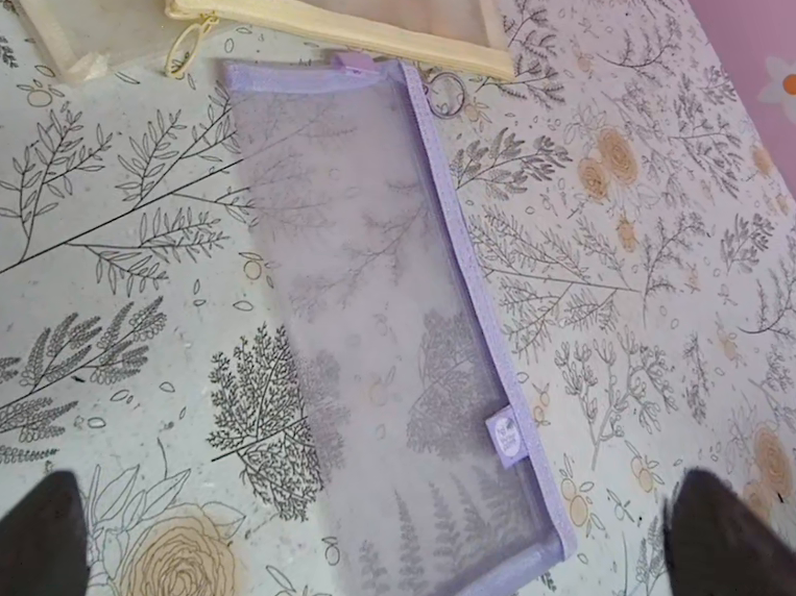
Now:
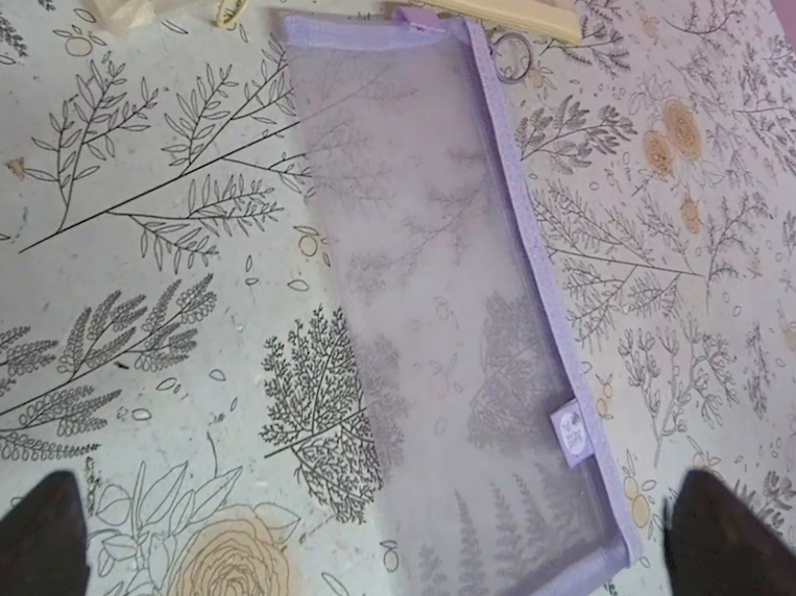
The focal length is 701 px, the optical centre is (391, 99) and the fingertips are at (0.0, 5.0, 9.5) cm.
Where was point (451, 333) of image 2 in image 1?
[389, 347]
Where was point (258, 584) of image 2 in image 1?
[205, 575]
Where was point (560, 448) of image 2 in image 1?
[495, 451]
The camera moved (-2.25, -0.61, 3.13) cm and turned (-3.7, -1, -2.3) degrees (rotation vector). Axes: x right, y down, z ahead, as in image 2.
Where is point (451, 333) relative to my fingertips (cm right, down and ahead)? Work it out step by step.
In image 1: (389, 347)
Lens distortion: small
Corrected for the turn = (389, 347) rotated by (3.7, 1, 2.3) degrees = (392, 297)
Shift in x = 392 - 451 = -59 px
Pixels from centre = 392 - 391 = 1 px
Depth = (focal length * move right - pixels from centre * move ahead) / shift = (701 * (-2.25) - 1 * 3.13) / (-59) = (-1577.25 - 3.13) / (-59) = -1580.38 / (-59) = 26.8 cm
Right of the camera: about 2.3 cm
Down from the camera: about 8.4 cm
Offset = (right, down, depth) - fingertips = (2.3, 8.4, 26.8) - (0.0, 5.0, 9.5) = (2.3, 3.4, 17.3) cm
If I closed now, would that point be between the fingertips? no
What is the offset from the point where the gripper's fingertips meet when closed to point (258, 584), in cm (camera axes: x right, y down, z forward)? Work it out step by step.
In image 1: (205, 575)
Lens distortion: small
Corrected for the turn = (205, 575) rotated by (3.7, 1, 2.3) degrees = (208, 502)
Shift in y = 502 - 584 = -82 px
Pixels from centre = 502 - 99 = 403 px
Depth = (focal length * move down - pixels from centre * move ahead) / shift = (701 * (-0.61) - 403 * 3.13) / (-82) = (-427.61 - 1261.39) / (-82) = -1689 / (-82) = 20.6 cm
Right of the camera: about -3.9 cm
Down from the camera: about 13.3 cm
Offset = (right, down, depth) - fingertips = (-3.9, 13.3, 20.6) - (0.0, 5.0, 9.5) = (-3.9, 8.3, 11.1) cm
If I closed now, would that point be between the fingertips? no
